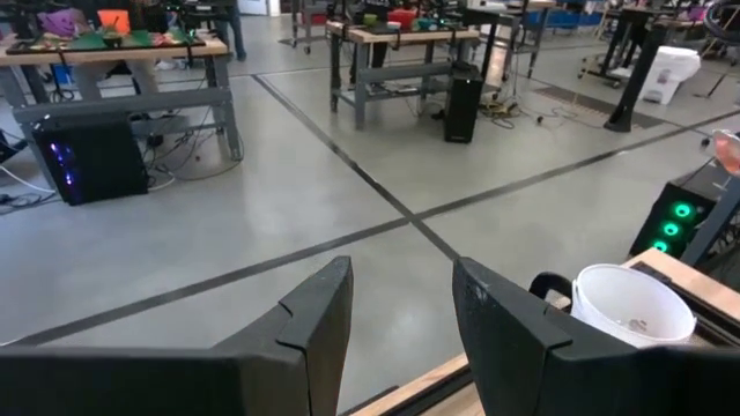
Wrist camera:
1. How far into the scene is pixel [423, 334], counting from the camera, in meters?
1.653 m.
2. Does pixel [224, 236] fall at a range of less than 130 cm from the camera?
No.
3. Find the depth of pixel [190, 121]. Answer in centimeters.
289.5 cm.
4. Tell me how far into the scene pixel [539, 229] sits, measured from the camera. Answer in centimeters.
236.1 cm.
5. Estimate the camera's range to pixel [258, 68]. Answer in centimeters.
517.2 cm.
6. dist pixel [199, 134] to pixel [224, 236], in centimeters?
147.6 cm.
